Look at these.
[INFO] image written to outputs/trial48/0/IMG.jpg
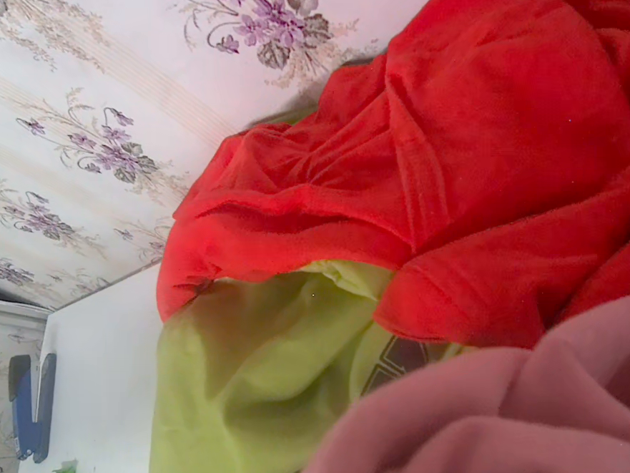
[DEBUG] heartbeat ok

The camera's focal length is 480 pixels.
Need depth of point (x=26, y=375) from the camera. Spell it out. Seventy-two centimetres
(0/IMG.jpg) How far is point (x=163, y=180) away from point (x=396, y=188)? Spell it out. Thirty-five centimetres
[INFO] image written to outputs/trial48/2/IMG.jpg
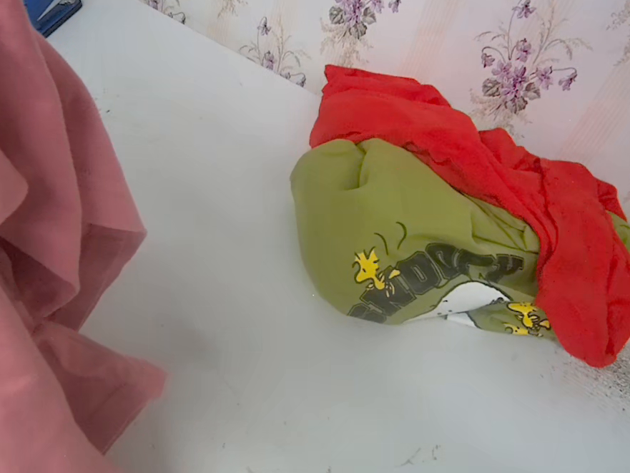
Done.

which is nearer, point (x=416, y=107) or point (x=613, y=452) Point (x=613, y=452)
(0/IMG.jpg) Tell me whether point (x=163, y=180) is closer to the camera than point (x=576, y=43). No
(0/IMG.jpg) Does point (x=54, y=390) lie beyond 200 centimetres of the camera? No
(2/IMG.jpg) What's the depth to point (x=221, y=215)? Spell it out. Fifty-six centimetres
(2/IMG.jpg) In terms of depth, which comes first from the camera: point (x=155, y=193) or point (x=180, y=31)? Point (x=155, y=193)
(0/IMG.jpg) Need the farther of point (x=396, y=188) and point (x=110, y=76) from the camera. Point (x=110, y=76)
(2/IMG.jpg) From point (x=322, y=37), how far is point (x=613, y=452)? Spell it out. Sixty centimetres
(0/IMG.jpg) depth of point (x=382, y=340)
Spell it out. Twenty-one centimetres
